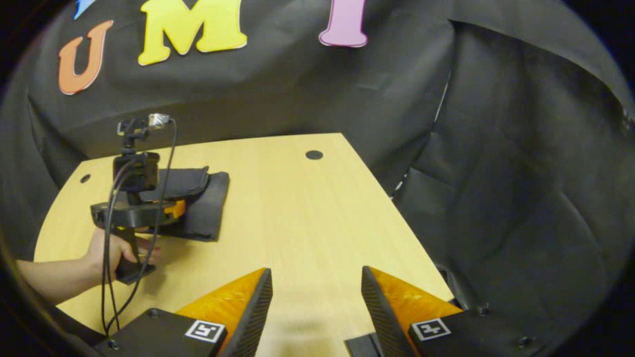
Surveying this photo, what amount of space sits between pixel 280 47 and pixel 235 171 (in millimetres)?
447

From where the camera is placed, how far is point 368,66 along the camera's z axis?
2.162 feet

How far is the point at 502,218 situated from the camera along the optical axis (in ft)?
2.242

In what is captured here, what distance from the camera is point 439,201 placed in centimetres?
96.4

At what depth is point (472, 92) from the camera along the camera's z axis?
0.655 meters

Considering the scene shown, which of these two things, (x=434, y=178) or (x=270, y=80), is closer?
(x=270, y=80)

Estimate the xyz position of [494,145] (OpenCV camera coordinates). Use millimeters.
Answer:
(689, -150, 654)

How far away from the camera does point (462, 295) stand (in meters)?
0.856

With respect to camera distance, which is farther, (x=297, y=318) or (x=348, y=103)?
(x=348, y=103)

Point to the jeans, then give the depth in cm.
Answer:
(197, 202), 46.9 cm

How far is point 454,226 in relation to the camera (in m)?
0.917

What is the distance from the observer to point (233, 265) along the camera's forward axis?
0.357m

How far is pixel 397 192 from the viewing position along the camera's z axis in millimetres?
1117

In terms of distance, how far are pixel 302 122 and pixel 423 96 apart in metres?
0.498

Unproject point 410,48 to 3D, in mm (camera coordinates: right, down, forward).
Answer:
(341, -539, 627)

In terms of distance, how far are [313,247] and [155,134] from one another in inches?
28.05

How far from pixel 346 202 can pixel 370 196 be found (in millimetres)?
66
